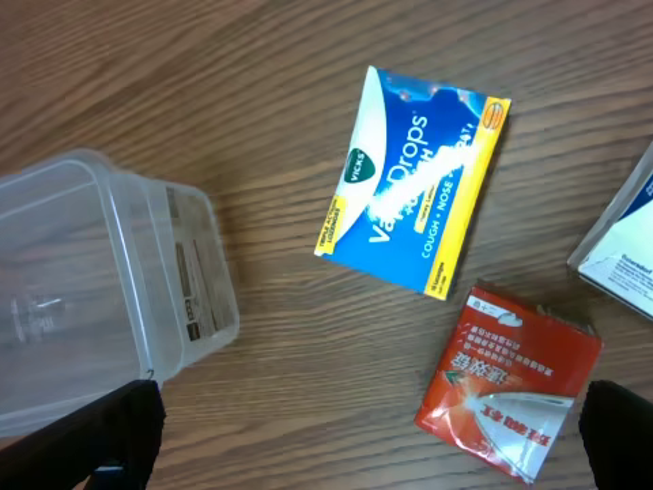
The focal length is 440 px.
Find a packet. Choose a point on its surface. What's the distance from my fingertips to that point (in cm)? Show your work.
Where the fingertips would meet: at (365, 405), depth ≈ 9.5 cm
Packet: at (520, 355), depth ≈ 23.0 cm
Forward = object depth - fingertip depth = 23.0 - 9.5 = 13.5 cm
Right of the fingertips ≈ 8.1 cm
Down from the fingertips ≈ 2.4 cm
Distance = √(forward² + right² + down²) = √(13.5² + 8.1² + 2.4²) = 15.9 cm
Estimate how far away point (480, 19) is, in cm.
25.9
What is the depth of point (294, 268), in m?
0.297
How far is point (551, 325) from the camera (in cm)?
22.6
